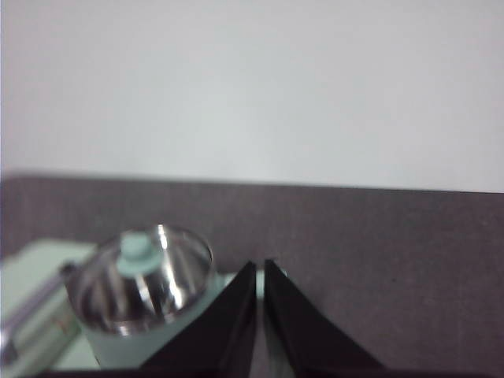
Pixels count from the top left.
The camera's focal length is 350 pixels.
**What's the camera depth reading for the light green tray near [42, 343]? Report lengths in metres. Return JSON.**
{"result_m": 0.389}

